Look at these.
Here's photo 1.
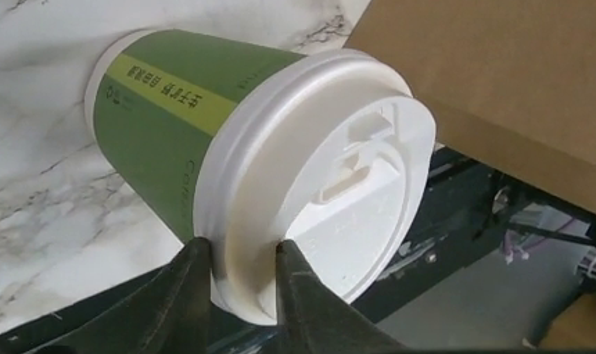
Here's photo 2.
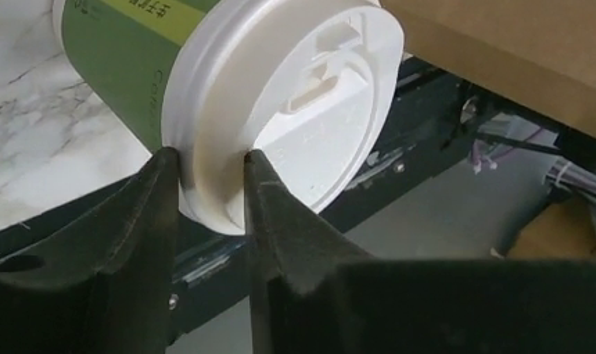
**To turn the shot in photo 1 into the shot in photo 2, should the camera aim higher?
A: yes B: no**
B: no

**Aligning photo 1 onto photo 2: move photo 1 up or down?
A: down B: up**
B: up

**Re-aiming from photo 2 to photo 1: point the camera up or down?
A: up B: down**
A: up

